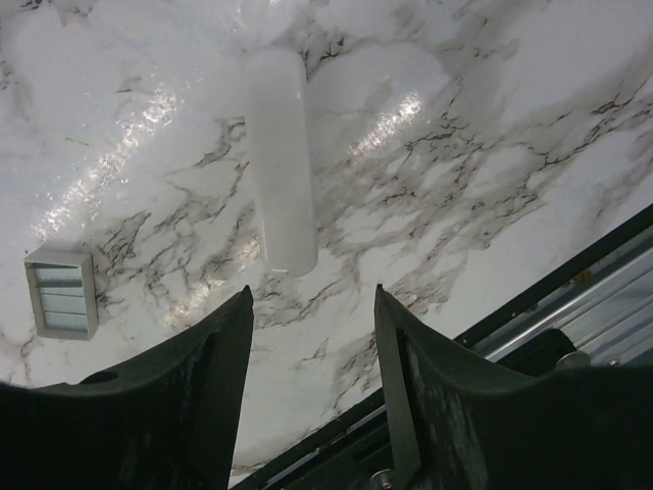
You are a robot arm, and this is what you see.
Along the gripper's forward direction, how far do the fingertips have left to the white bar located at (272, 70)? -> about 0.091 metres
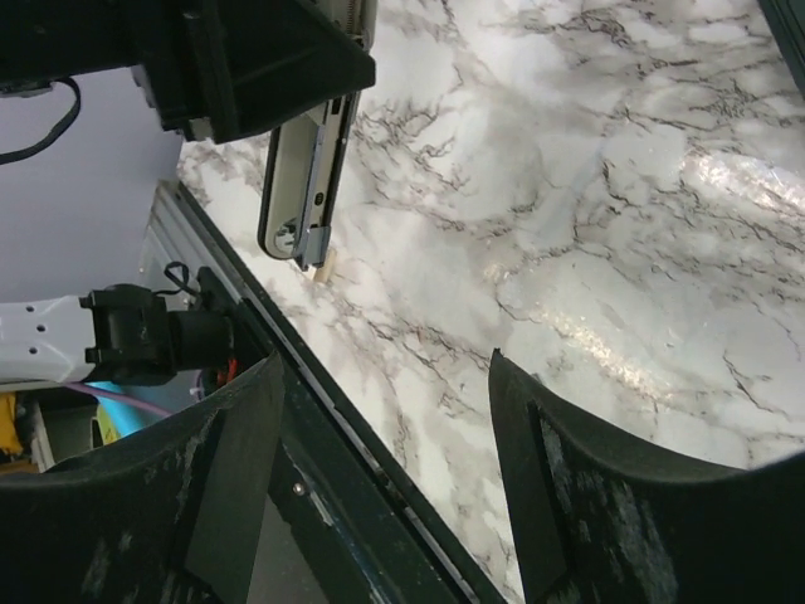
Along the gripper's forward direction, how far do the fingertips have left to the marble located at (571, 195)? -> about 0.140 metres
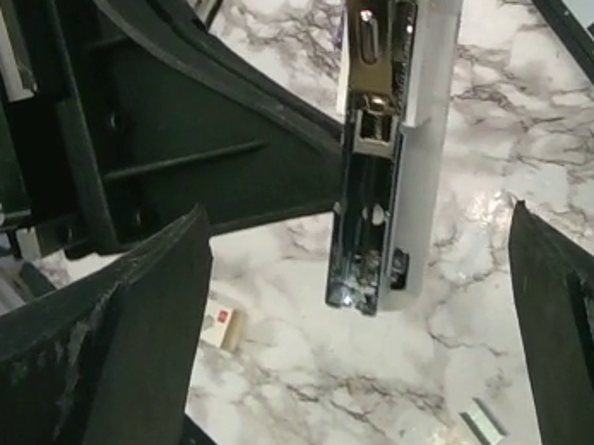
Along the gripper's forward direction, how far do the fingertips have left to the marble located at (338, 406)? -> about 0.072 metres
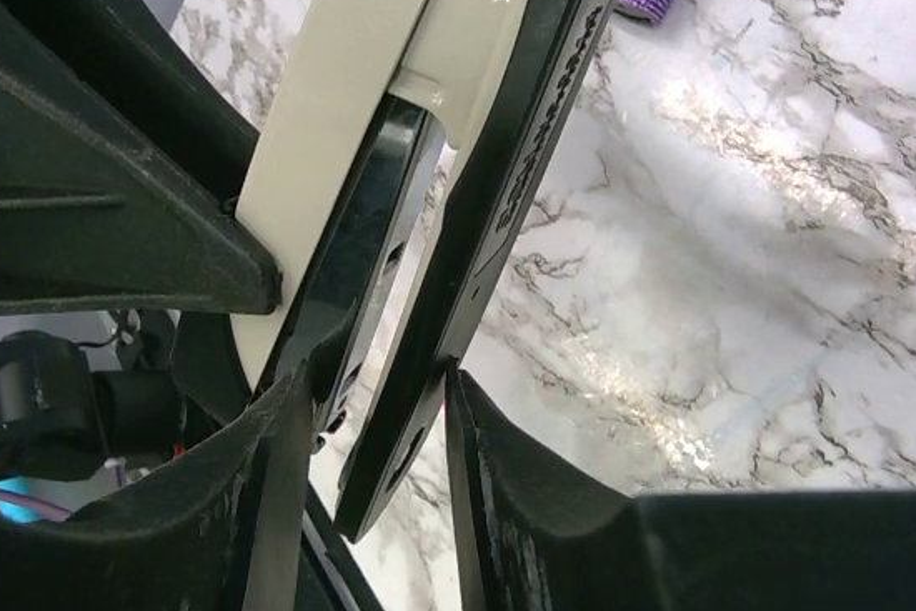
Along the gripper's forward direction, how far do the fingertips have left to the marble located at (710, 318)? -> about 0.081 metres
